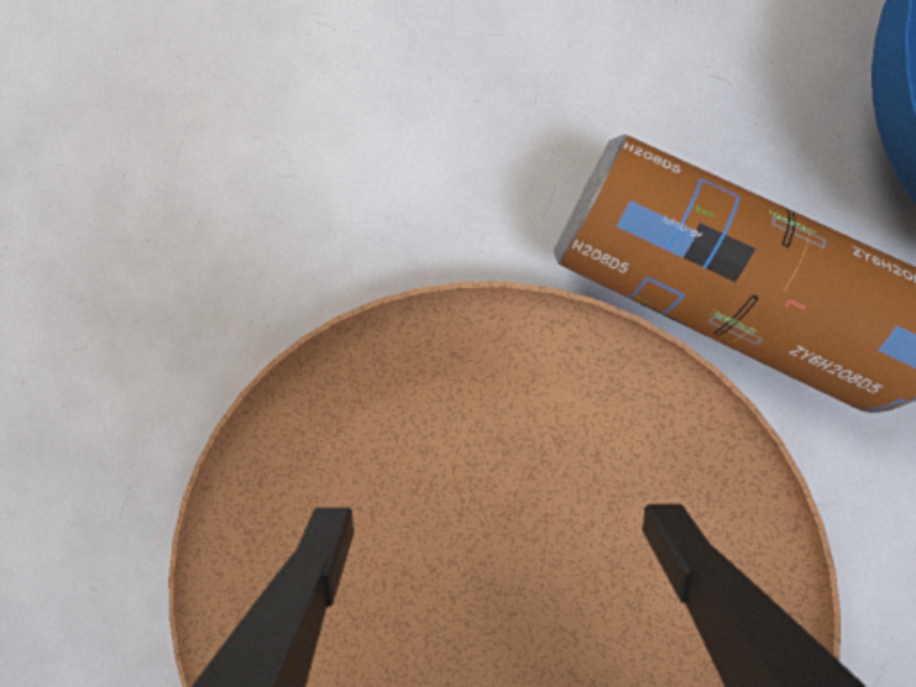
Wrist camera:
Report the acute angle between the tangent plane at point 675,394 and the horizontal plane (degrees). 23
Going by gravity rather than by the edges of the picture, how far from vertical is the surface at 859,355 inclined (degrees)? 59
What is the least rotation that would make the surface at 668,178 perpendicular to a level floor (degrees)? 62
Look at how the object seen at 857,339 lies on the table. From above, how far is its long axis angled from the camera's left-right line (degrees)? 27
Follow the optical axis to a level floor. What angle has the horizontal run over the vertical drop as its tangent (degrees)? 6
